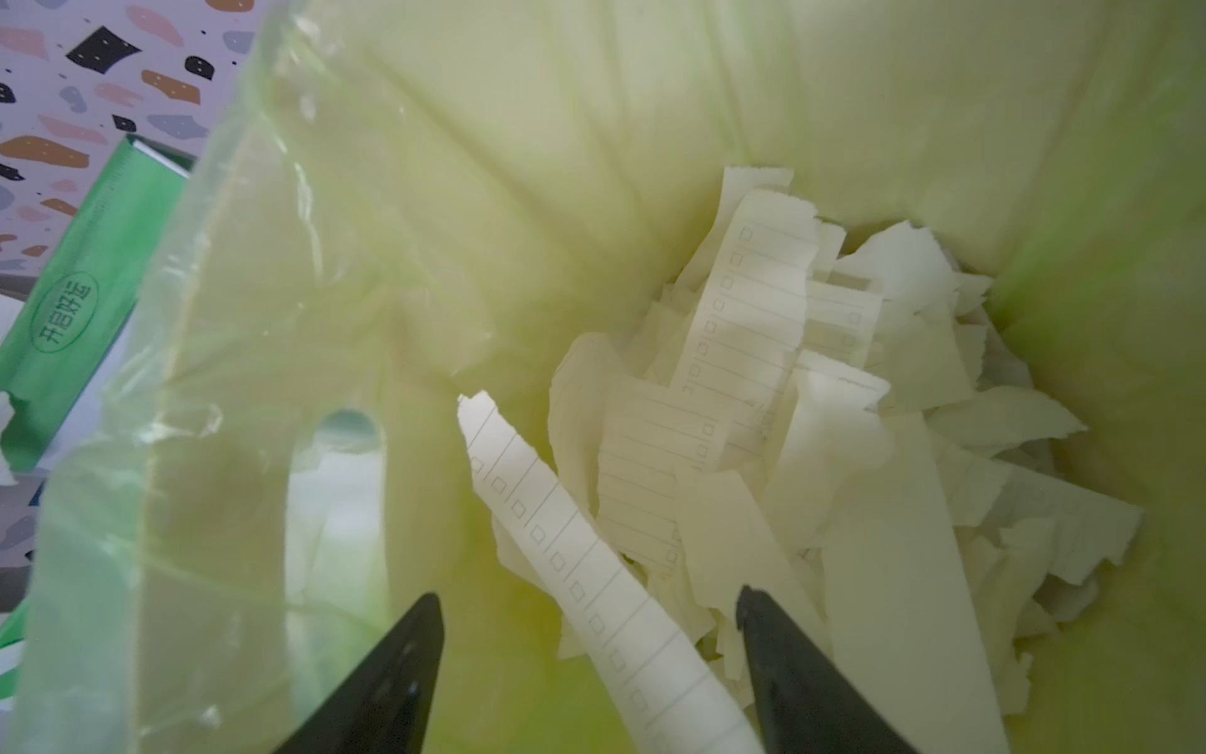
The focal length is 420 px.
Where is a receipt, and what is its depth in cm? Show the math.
Pixel: (663, 428)
Edges: (634, 559), (674, 391)
Span in the image = √((674 - 634)² + (559 - 391)²) = 173 px
True span ≈ 7.8 cm
Depth = focal length × true span / span in the image = 420 × 7.8 / 173 = 18.9 cm
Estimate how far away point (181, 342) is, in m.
0.083
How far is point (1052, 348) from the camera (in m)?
0.174
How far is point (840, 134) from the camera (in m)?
0.149
